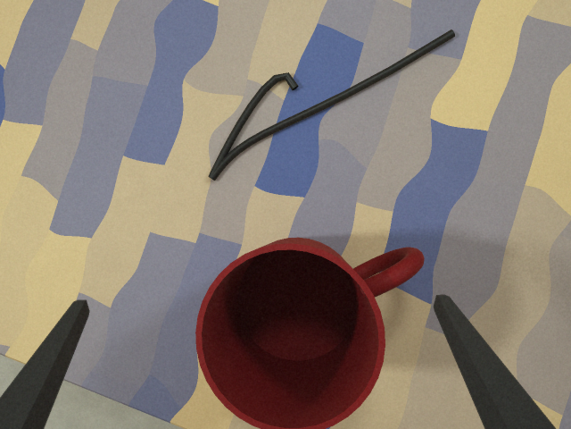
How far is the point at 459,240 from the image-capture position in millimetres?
323

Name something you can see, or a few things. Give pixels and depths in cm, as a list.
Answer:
- mug [297,332]: 32.3 cm

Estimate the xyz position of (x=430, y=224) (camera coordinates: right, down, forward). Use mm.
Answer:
(100, 7, 324)

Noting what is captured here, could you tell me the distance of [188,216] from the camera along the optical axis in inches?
13.14

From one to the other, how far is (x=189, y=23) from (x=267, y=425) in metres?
0.276

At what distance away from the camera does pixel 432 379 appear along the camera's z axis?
0.321 meters

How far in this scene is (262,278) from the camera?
1.068 ft

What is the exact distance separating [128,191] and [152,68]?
0.093m

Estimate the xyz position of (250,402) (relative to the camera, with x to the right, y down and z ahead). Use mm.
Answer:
(-18, 95, 231)

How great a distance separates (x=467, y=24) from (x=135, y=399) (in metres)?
0.357

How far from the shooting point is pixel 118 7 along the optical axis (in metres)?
0.341

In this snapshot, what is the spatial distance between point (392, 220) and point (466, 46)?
5.12 inches

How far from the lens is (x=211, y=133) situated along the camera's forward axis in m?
0.334

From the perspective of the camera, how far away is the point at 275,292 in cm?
32.5

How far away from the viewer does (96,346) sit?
0.335 metres
